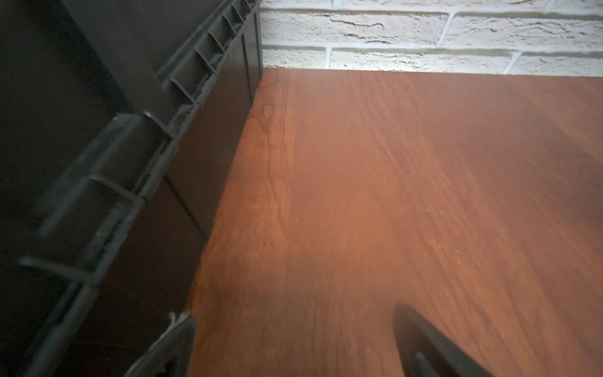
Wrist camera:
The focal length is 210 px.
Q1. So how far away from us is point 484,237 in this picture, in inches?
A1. Approx. 7.1 inches

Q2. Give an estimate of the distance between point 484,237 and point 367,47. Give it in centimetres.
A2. Approx. 34.0 centimetres

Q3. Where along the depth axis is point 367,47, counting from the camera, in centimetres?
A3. Approx. 37.4 centimetres

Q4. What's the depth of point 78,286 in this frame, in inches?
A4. Approx. 2.4 inches

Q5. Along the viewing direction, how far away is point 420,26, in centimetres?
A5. Approx. 34.9 centimetres

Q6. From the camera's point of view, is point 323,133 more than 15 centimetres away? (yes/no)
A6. Yes

